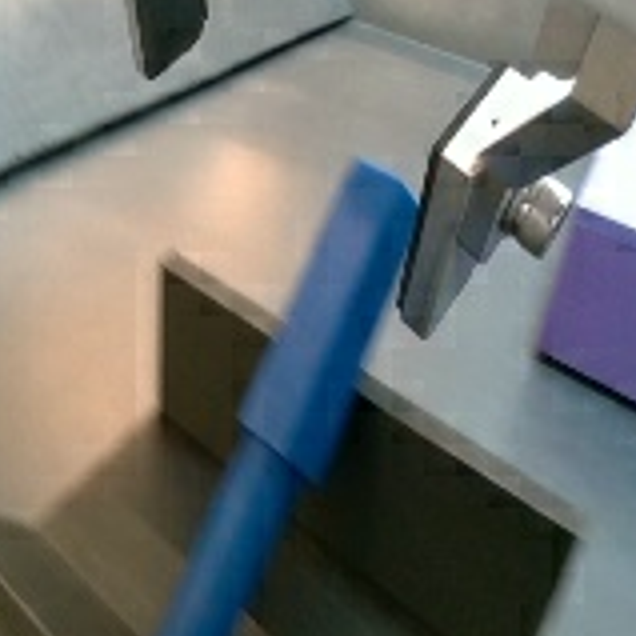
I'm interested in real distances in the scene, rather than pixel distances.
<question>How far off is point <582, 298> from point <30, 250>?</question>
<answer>approx 22.7cm</answer>
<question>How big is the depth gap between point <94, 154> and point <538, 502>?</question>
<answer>It's 18.4cm deeper.</answer>
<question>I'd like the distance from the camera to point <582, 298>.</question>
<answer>Point <582, 298> sits about 24.9cm away.</answer>
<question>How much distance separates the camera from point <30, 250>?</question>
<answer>26.0cm from the camera.</answer>
